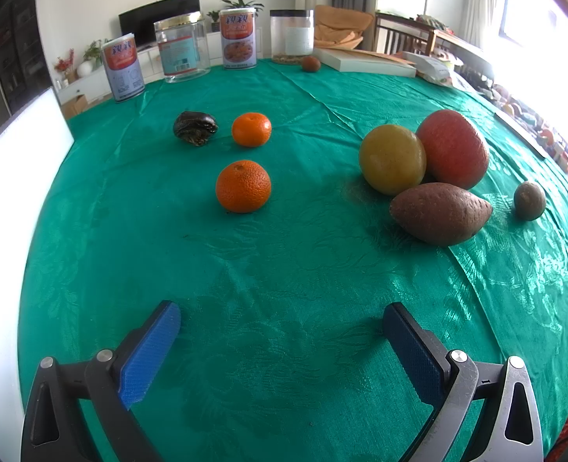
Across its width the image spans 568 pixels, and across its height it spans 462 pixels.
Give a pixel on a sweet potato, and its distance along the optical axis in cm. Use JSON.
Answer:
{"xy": [440, 214], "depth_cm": 11.5}

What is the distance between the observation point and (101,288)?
11.5cm

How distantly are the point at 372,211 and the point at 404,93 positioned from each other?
300mm

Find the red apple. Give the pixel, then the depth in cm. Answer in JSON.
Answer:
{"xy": [454, 148], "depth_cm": 13.2}

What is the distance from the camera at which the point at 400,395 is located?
0.085 m

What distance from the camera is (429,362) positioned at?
63 millimetres

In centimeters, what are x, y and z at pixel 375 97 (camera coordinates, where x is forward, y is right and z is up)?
(28.5, 12.9, 18.8)

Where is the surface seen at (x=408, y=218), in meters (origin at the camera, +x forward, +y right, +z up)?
(0.123, 0.070, 0.007)

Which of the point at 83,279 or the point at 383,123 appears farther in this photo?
the point at 383,123

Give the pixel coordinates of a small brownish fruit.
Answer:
[529, 200]

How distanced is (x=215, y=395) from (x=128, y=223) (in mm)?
126

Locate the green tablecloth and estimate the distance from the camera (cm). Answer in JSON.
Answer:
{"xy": [284, 274], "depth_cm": 12.6}

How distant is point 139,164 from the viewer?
0.186m

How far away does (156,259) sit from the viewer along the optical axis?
0.129 m

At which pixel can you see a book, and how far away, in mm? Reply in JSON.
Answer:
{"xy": [362, 60], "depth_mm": 356}

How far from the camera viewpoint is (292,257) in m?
0.132

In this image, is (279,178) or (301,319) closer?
(301,319)

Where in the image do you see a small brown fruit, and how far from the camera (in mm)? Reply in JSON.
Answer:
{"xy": [310, 63], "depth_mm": 334}

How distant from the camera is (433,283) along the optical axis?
0.121 m

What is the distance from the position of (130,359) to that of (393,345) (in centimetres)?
10.8

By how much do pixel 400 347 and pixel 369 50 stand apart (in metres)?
2.622

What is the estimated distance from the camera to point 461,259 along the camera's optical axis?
0.427 feet

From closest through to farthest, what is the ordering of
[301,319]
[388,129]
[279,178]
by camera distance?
[301,319] < [388,129] < [279,178]
